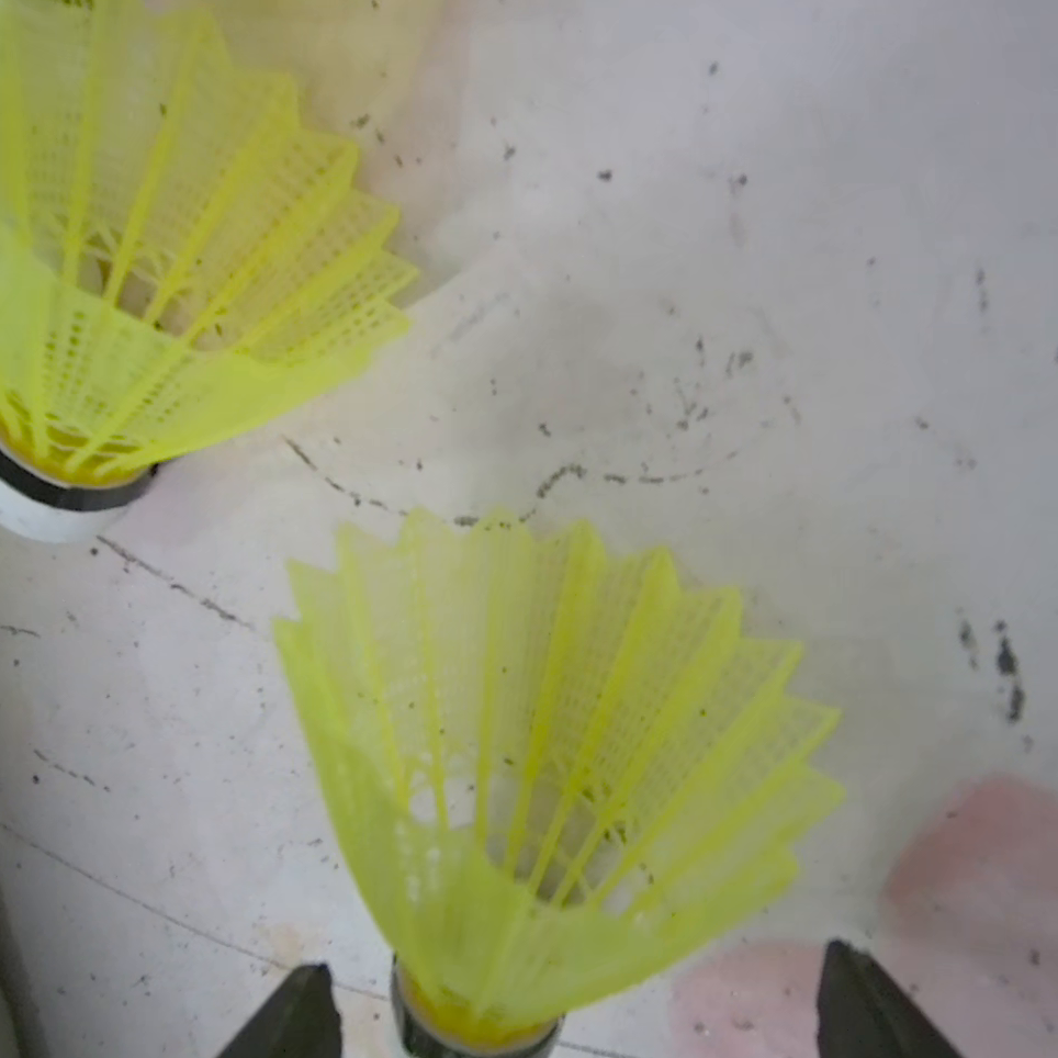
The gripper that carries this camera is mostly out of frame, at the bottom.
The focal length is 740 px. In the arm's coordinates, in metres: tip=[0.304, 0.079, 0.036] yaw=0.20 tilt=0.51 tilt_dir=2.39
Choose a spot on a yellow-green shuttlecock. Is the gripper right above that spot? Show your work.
Yellow-green shuttlecock: pixel (558, 735)
Where the gripper would land: (624, 914)
Error right in the image ≈ -0.010 m
Error up in the image ≈ 0.027 m
Image right, in the arm's axes = (cos(yaw), sin(yaw)) = (cos(0.20), sin(0.20)) = (0.980, 0.199)
Image up, in the arm's axes = (-sin(yaw), cos(yaw)) = (-0.199, 0.980)
Move = error right × image right + error up × image up = -0.010 × (0.980, 0.199) + 0.027 × (-0.199, 0.980) = (-0.015, 0.024) m
Target = tip + move = (0.304, 0.079) + (-0.015, 0.024) = (0.289, 0.103) m
Length of the move = √((-0.015)² + 0.024²) = 0.028 m
Lined up (within 0.02 m)? 0.028 ≥ 0.02, so no
